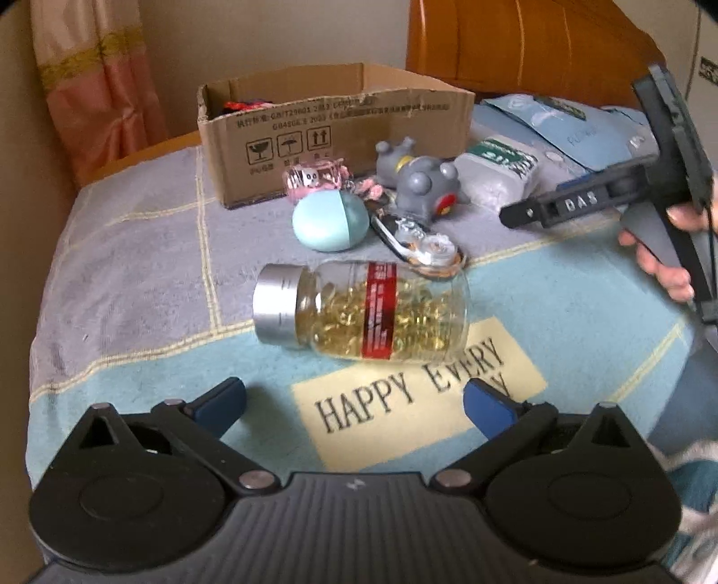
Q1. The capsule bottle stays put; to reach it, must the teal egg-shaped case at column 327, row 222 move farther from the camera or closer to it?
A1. closer

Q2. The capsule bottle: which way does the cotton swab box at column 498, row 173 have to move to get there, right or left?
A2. left

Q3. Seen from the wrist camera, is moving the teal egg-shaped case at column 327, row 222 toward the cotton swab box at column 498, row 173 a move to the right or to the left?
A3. right

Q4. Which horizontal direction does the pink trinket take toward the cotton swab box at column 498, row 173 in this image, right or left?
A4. right

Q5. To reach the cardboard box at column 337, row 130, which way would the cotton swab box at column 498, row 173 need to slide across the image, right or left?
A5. left

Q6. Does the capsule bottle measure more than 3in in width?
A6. nope

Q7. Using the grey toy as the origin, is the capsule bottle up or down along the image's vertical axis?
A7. down

